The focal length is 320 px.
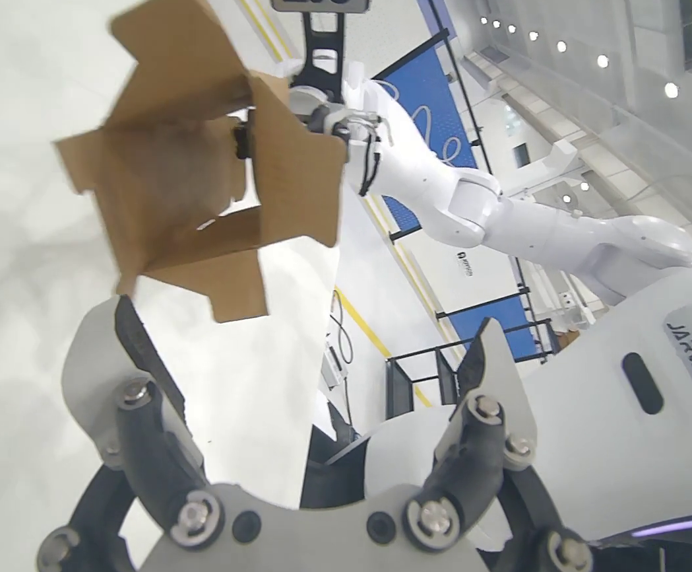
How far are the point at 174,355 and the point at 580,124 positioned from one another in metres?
6.528

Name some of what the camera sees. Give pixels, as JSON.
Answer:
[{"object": "carton", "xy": [177, 168]}]

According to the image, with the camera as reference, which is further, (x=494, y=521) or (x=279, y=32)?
(x=279, y=32)

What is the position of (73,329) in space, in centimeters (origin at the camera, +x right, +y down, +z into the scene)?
(-21.7, 3.4, 22.6)

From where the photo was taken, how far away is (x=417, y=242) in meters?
3.654

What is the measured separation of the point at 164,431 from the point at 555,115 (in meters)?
6.666

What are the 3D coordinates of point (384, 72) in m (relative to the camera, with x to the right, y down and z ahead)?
(0.305, -1.674, 2.553)

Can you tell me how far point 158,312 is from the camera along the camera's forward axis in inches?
11.79

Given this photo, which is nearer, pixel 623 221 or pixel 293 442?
pixel 293 442

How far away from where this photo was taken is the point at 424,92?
2.650 meters

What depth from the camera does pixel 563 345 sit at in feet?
5.943

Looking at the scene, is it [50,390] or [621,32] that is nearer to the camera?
[50,390]

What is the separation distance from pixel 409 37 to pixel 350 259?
5.669 feet

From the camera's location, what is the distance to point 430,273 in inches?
151.03

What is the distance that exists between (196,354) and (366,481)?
0.438 metres

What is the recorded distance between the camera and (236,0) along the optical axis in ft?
7.338

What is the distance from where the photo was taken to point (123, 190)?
0.476ft

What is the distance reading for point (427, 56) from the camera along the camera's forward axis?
2488 mm
